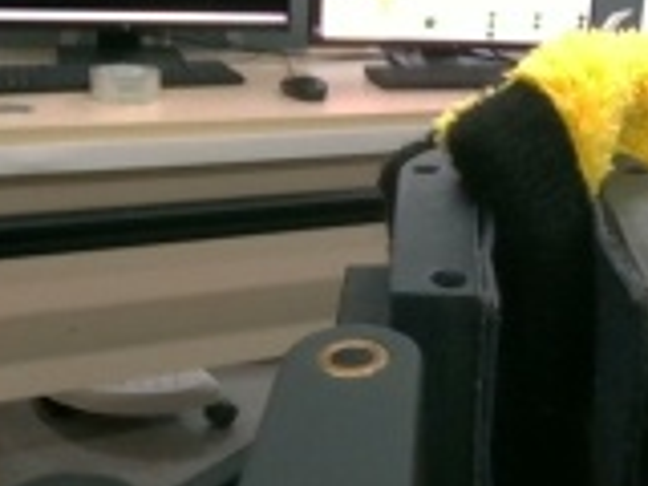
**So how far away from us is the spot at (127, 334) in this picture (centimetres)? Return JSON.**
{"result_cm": 141.3}

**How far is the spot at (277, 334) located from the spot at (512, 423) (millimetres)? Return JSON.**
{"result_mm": 1424}

